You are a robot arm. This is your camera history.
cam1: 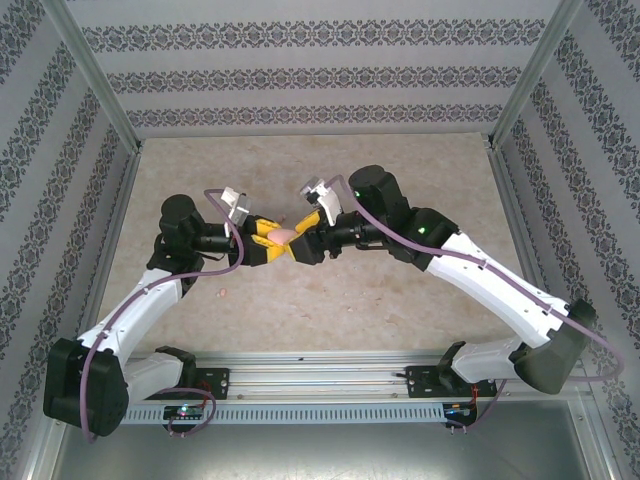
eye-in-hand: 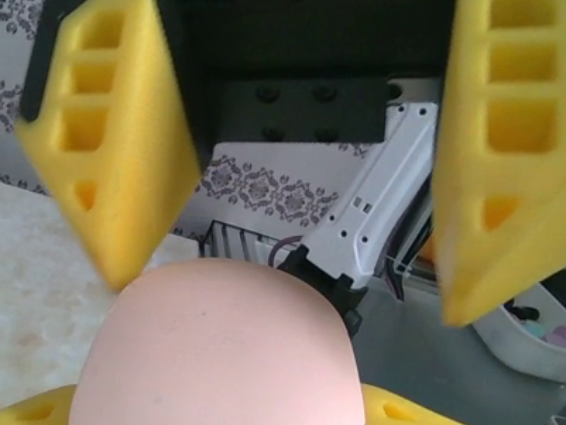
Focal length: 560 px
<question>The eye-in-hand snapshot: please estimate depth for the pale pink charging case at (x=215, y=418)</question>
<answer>6.6 cm.</answer>
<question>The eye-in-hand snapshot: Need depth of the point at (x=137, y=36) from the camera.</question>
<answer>11.3 cm.</answer>
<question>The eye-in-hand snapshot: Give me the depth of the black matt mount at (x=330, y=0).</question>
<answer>13.7 cm.</answer>
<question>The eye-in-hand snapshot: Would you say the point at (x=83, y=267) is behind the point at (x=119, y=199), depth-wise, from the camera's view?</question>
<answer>Yes.</answer>
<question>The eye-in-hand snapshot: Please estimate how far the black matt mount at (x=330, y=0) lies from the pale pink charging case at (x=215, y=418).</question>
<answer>10.6 cm.</answer>
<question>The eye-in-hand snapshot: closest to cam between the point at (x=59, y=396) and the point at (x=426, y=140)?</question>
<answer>The point at (x=59, y=396).</answer>
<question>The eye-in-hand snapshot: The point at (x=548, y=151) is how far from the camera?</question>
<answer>9.7 cm.</answer>
